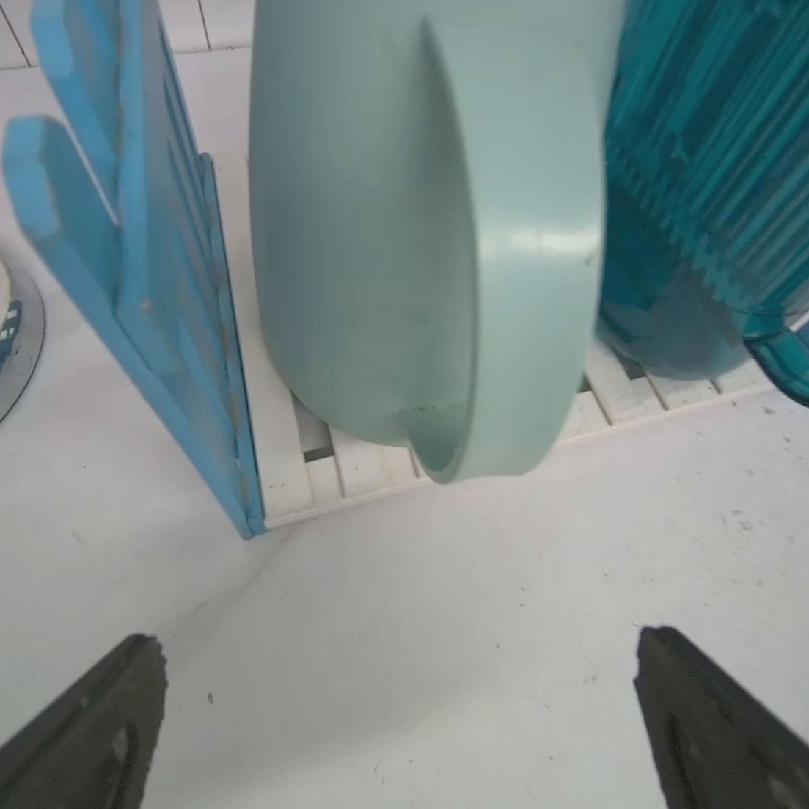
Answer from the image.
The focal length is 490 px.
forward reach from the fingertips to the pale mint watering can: 1.8 inches
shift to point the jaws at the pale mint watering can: right 0.4 inches, then up 3.7 inches
